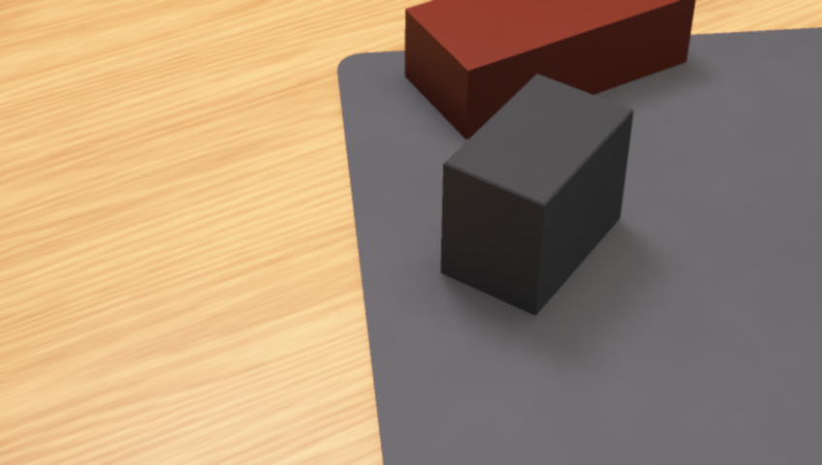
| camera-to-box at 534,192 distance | 0.62 m |
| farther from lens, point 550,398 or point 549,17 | point 549,17 |
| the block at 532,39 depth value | 0.74 m |
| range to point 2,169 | 0.73 m |
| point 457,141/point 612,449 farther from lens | point 457,141 |
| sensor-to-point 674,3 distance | 0.76 m |
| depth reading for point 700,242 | 0.69 m |
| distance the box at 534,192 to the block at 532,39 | 0.14 m |
